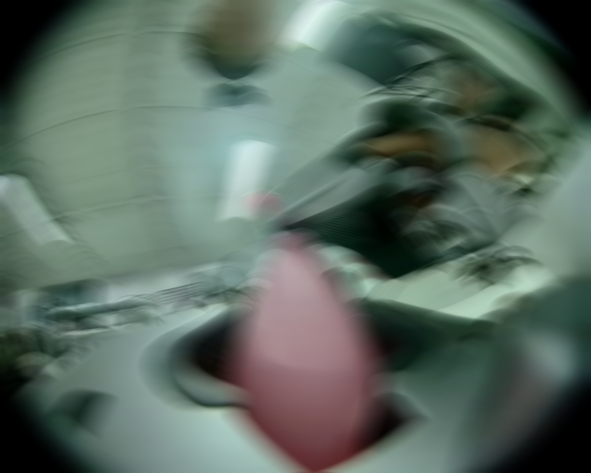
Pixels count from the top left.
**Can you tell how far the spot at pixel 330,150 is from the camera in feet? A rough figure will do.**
6 ft.

